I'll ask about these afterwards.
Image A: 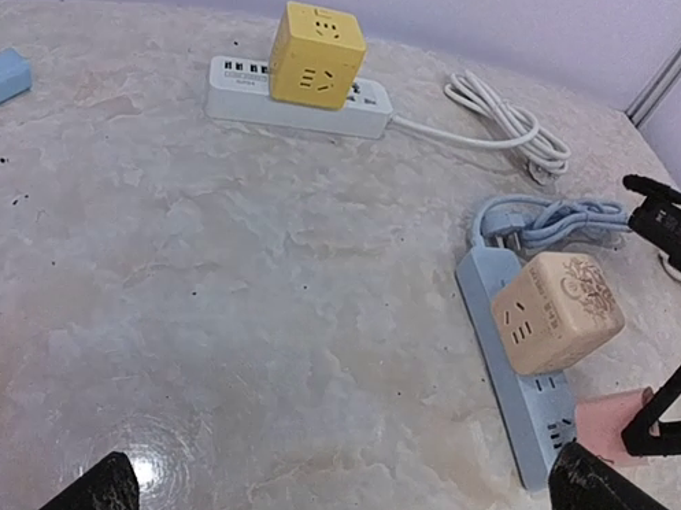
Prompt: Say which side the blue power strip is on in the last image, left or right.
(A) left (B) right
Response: (B) right

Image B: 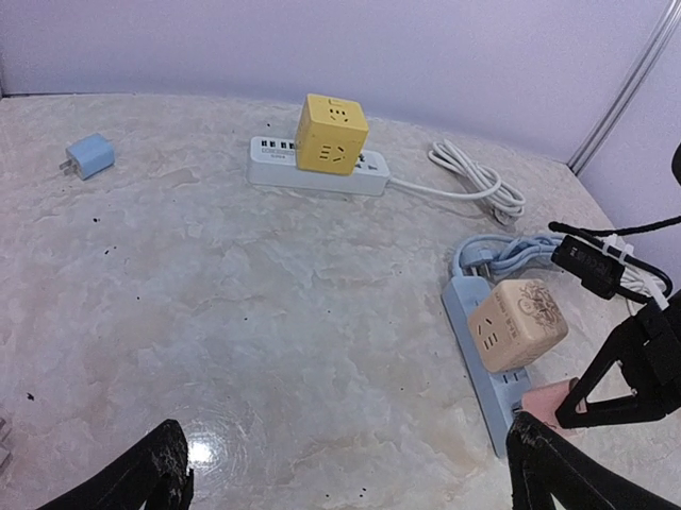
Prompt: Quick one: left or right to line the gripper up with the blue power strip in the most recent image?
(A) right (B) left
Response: (A) right

